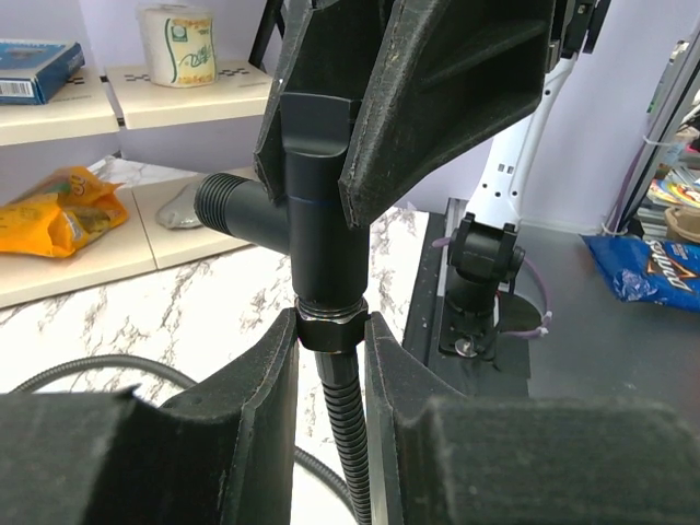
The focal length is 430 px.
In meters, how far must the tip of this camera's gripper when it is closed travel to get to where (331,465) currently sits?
0.322

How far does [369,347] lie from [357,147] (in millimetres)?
51

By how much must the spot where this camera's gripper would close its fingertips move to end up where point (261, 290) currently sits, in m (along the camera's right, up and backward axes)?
(-0.124, -0.014, -0.468)

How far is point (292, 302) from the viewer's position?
60.0 cm

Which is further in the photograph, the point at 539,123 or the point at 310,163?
the point at 539,123

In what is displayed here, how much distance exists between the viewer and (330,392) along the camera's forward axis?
0.150 metres

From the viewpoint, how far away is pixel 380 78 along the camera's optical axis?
0.326 feet

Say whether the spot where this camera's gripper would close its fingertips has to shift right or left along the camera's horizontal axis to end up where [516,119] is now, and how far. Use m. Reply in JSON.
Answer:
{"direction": "right", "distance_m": 0.058}

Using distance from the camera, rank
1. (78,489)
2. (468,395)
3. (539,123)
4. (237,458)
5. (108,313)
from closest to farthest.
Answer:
(78,489)
(237,458)
(539,123)
(468,395)
(108,313)

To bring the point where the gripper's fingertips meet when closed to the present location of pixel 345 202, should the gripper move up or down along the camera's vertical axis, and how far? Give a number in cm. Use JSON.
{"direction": "up", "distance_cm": 3.5}

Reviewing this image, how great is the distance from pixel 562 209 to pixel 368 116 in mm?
805

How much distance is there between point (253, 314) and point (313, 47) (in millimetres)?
494

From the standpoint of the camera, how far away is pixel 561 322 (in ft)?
1.976

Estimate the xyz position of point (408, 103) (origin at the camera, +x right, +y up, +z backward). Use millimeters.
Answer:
(13, 39, -102)

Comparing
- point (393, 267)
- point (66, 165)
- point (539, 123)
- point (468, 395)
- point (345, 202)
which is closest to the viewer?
point (345, 202)

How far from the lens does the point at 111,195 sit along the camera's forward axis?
0.666 m

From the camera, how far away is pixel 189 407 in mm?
70

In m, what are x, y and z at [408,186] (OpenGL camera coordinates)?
(0.015, 0.022, -0.117)

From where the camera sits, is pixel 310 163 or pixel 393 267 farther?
pixel 393 267

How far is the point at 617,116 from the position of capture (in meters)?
0.690

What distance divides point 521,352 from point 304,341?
1.586ft

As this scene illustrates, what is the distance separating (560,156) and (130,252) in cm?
72.3

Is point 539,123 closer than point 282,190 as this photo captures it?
No

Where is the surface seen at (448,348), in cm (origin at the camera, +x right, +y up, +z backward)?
(12.1, -10.2, -54.1)

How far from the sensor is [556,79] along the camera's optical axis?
436mm

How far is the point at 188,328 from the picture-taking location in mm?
550
